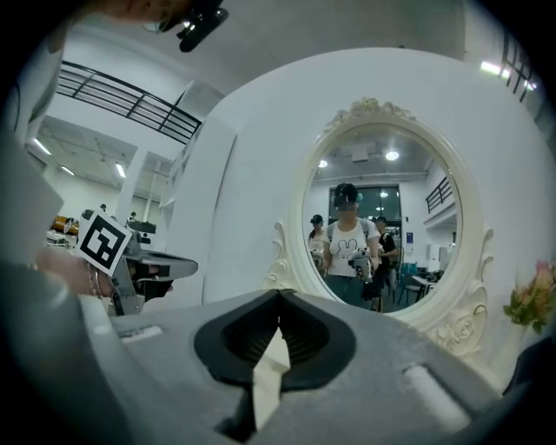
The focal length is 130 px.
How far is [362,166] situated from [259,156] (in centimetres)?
50.1

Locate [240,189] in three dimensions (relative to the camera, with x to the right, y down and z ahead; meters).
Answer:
(-0.210, -0.177, 0.677)

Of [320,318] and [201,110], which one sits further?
[201,110]

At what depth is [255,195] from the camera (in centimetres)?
59.2

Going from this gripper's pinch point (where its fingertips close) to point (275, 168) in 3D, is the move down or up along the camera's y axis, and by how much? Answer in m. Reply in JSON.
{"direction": "up", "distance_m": 0.294}

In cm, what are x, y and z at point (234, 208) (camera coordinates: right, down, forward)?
(-24.1, -7.8, 67.5)

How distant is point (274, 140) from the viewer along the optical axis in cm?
59.9

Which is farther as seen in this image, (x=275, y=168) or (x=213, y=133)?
(x=213, y=133)

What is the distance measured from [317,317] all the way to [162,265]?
8.51 inches

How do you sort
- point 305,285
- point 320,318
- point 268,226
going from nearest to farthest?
point 320,318 < point 305,285 < point 268,226

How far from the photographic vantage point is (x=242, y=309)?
0.229ft

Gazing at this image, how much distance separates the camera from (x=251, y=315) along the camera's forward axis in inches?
2.73

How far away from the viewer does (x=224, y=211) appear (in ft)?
2.376

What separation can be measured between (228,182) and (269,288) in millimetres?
662

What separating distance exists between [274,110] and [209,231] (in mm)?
869

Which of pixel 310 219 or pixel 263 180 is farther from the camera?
pixel 263 180

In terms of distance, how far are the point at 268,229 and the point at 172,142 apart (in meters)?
3.134

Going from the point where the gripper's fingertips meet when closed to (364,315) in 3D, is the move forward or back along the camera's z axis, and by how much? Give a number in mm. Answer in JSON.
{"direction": "back", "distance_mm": 47}

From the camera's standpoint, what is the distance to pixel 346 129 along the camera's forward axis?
14.34 inches

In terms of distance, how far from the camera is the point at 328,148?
1.319 ft

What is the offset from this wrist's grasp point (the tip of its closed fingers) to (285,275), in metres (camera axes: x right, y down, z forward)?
(0.026, 0.109, 0.276)

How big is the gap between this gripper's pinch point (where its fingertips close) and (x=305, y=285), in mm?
260

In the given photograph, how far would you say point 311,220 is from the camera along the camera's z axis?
0.402 metres

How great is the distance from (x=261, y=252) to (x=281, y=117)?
2.358 ft

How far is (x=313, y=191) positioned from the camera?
1.392ft

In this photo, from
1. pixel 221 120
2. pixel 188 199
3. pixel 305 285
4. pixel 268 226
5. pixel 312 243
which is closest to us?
pixel 305 285

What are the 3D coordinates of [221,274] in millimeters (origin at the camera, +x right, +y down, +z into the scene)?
(-304, 273, 636)
